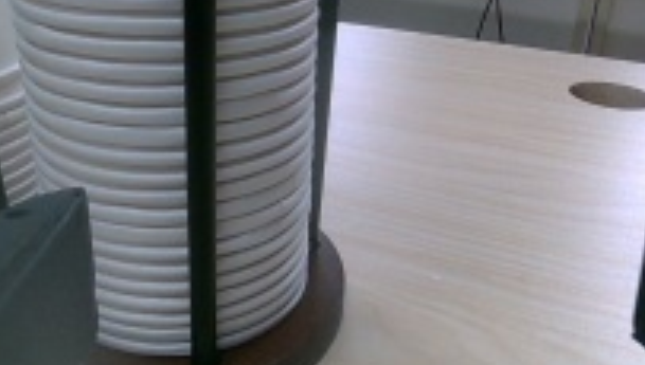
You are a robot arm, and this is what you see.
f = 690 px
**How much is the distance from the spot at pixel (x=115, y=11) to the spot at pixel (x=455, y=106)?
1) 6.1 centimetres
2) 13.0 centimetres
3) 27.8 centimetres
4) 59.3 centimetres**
3)

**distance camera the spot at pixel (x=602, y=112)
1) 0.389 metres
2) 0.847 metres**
1)

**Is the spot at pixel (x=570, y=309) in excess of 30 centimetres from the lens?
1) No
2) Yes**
1)

